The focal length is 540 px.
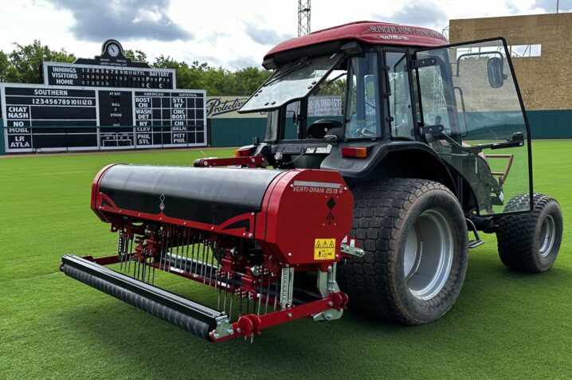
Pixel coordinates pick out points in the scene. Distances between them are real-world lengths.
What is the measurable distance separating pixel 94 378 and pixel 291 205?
1.45m

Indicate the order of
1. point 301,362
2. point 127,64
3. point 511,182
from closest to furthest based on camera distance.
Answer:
point 301,362 < point 511,182 < point 127,64

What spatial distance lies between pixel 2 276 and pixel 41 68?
97.3ft

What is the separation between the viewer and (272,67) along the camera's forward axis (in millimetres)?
4703

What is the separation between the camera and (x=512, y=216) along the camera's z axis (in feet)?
16.3

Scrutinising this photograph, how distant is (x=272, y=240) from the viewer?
9.32 ft

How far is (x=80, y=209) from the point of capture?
9.16 m

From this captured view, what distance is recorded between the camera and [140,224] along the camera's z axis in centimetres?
480

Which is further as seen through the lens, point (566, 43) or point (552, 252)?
point (566, 43)

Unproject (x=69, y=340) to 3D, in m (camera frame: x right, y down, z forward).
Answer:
(-1.41, 0.98, 3.53)

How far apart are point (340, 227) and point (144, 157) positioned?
70.7 ft

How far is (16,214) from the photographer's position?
8.49 meters

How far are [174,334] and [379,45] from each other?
99.1 inches

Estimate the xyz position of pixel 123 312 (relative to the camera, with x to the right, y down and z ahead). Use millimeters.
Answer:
(-1222, 920, 4051)

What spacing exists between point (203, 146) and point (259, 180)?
2919 centimetres

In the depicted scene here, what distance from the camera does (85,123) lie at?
1069 inches

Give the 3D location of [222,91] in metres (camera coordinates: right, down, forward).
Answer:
(-8.21, -12.80, 70.00)

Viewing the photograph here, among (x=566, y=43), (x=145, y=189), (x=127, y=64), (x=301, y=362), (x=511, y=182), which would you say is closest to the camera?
(x=301, y=362)

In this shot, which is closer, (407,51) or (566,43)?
(407,51)

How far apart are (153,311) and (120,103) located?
26.8 metres

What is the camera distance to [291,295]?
3.10 metres

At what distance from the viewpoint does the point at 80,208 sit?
30.3 ft
